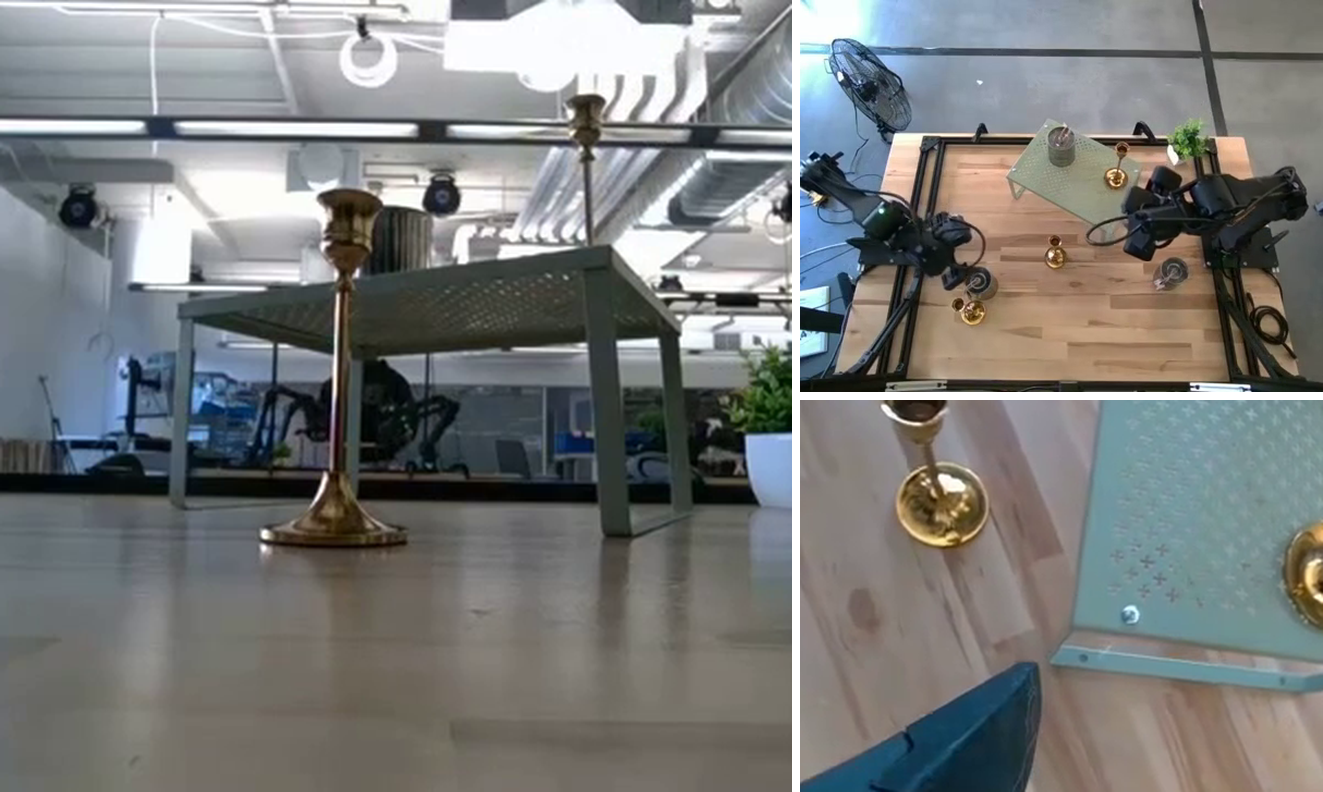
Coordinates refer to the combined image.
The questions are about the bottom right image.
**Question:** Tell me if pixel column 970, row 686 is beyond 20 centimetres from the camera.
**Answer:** yes

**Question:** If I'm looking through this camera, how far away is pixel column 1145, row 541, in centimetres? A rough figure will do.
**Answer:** roughly 28 centimetres

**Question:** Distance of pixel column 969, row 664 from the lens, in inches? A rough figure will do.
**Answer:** roughly 16 inches

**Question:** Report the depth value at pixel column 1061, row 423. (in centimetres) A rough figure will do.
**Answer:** roughly 45 centimetres

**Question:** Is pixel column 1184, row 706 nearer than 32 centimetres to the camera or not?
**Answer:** no

